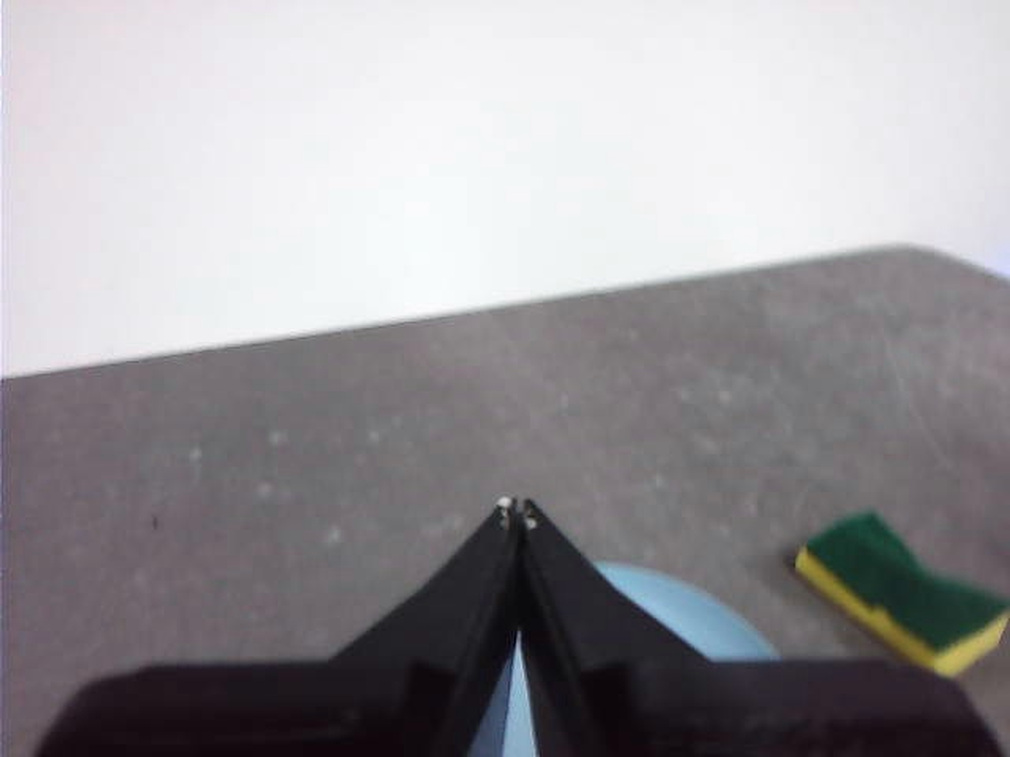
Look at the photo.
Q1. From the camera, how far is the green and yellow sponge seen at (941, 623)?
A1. ~16.3 inches.

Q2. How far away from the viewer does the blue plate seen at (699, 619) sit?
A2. ~17.1 inches.

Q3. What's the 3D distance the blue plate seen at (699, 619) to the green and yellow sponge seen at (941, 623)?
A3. ~5.3 inches.

